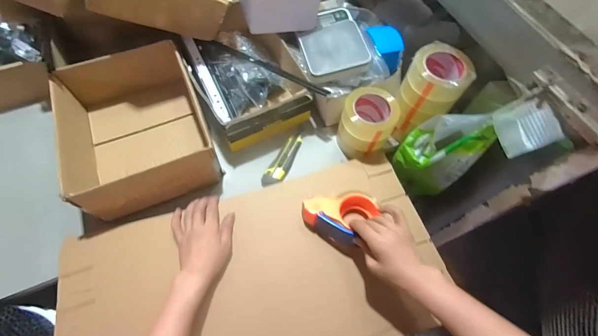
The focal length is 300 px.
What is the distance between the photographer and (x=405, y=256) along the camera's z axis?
448 mm

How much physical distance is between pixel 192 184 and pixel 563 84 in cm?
63.0

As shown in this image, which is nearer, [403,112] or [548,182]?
[548,182]

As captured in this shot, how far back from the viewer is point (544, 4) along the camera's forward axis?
1.373 ft

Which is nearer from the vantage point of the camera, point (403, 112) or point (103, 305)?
point (103, 305)

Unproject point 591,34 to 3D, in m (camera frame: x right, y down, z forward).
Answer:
(0.370, -0.169, 0.380)

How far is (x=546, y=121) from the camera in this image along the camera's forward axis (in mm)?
451

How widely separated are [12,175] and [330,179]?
64.7cm

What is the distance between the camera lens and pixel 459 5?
54.0cm

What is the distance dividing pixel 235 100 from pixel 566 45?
602 millimetres

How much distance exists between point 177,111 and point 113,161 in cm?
17.6

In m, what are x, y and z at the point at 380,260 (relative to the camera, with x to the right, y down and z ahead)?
(0.123, 0.141, 0.456)

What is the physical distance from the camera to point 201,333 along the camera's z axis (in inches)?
20.06

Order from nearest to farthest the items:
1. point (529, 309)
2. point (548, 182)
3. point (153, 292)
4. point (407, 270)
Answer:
point (407, 270), point (548, 182), point (153, 292), point (529, 309)

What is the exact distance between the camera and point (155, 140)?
0.657 metres

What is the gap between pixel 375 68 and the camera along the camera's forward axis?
2.250 feet

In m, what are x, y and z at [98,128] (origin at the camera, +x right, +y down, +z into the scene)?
(-0.454, -0.090, 0.680)

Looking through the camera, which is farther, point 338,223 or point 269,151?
point 269,151

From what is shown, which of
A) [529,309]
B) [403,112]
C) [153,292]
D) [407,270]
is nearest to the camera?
[407,270]

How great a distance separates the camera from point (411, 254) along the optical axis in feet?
1.490

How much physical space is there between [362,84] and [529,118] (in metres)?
0.340

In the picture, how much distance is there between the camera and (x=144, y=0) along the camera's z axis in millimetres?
585

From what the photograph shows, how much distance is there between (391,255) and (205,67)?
0.572 metres
